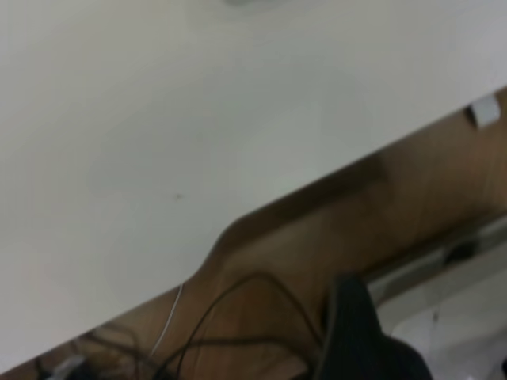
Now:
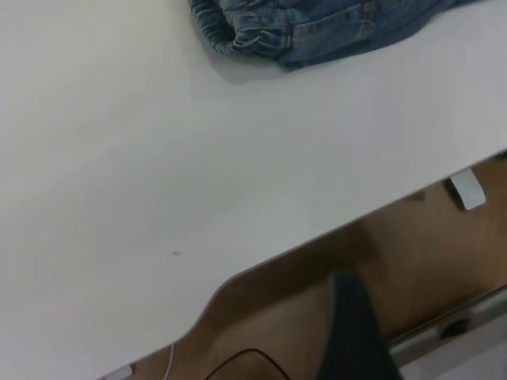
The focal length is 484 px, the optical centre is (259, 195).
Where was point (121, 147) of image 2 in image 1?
[112, 85]
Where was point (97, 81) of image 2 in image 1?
[81, 11]
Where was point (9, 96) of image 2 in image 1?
out of view
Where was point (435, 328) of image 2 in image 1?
[441, 251]
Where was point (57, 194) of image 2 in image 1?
[50, 138]
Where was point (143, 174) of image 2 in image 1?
[137, 114]
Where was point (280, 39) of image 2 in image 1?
out of view
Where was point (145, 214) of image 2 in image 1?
[142, 157]
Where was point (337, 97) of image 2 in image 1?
[342, 21]
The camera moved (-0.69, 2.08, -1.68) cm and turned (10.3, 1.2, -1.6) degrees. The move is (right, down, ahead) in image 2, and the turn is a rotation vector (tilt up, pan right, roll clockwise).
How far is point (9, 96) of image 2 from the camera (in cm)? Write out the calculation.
In image 1: out of view, so can't triangulate
Depth by eye: about 43.1 cm
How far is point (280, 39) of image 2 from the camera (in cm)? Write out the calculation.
In image 1: out of view, so can't triangulate
Depth by eye: about 43.2 cm
